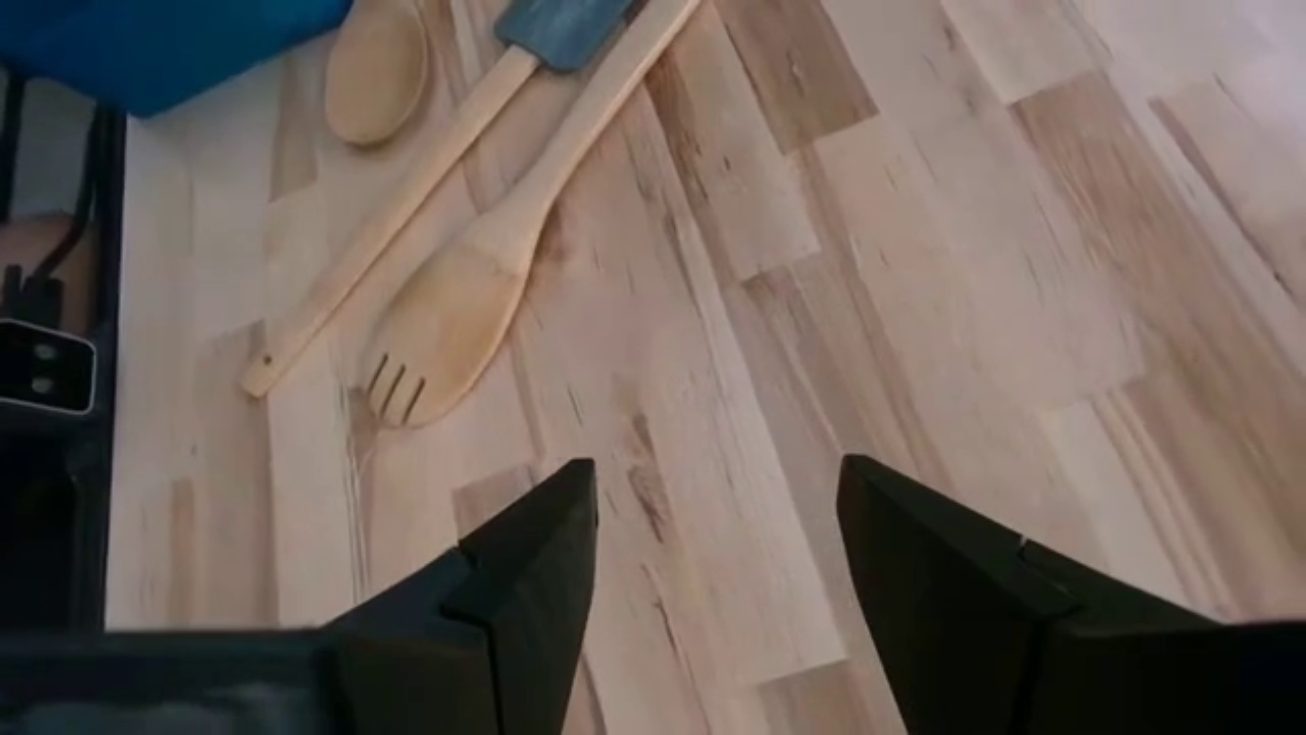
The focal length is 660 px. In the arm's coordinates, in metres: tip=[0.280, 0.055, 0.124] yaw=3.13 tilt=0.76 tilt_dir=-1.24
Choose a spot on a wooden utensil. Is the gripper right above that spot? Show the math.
Wooden utensil: pixel (445, 319)
Where the gripper would land: (820, 545)
Gap right in the image ≈ -0.153 m
Gap up in the image ≈ 0.098 m
Image right, in the arm's axes = (cos(yaw), sin(yaw)) = (cos(3.13), sin(3.13)) = (-1.000, 0.012)
Image up, in the arm's axes = (-sin(yaw), cos(yaw)) = (-0.012, -1.000)
Move = gap right × image right + gap up × image up = -0.153 × (-1.000, 0.012) + 0.098 × (-0.012, -1.000) = (0.152, -0.100) m
Target = tip + move = (0.280, 0.055) + (0.152, -0.100) = (0.432, -0.045) m
Distance to move = √(0.152² + (-0.100)²) = 0.182 m
Lined up (within 0.02 m)? 0.182 ≥ 0.02, so no
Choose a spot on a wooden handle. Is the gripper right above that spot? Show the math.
Wooden handle: pixel (496, 88)
Where the gripper would land: (820, 545)
Gap right in the image ≈ -0.141 m
Gap up in the image ≈ 0.224 m
Image right, in the arm's axes = (cos(yaw), sin(yaw)) = (cos(3.13), sin(3.13)) = (-1.000, 0.012)
Image up, in the arm's axes = (-sin(yaw), cos(yaw)) = (-0.012, -1.000)
Move = gap right × image right + gap up × image up = -0.141 × (-1.000, 0.012) + 0.224 × (-0.012, -1.000) = (0.138, -0.226) m
Target = tip + move = (0.280, 0.055) + (0.138, -0.226) = (0.418, -0.171) m
Distance to move = √(0.138² + (-0.226)²) = 0.265 m
Lined up (within 0.02 m)? 0.265 ≥ 0.02, so no
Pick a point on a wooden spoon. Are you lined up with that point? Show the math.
Wooden spoon: pixel (378, 64)
Where the gripper would land: (820, 545)
Gap right in the image ≈ -0.217 m
Gap up in the image ≈ 0.261 m
Image right, in the arm's axes = (cos(yaw), sin(yaw)) = (cos(3.13), sin(3.13)) = (-1.000, 0.012)
Image up, in the arm's axes = (-sin(yaw), cos(yaw)) = (-0.012, -1.000)
Move = gap right × image right + gap up × image up = -0.217 × (-1.000, 0.012) + 0.261 × (-0.012, -1.000) = (0.214, -0.264) m
Target = tip + move = (0.280, 0.055) + (0.214, -0.264) = (0.494, -0.209) m
Distance to move = √(0.214² + (-0.264)²) = 0.340 m
Lined up (within 0.02 m)? 0.340 ≥ 0.02, so no
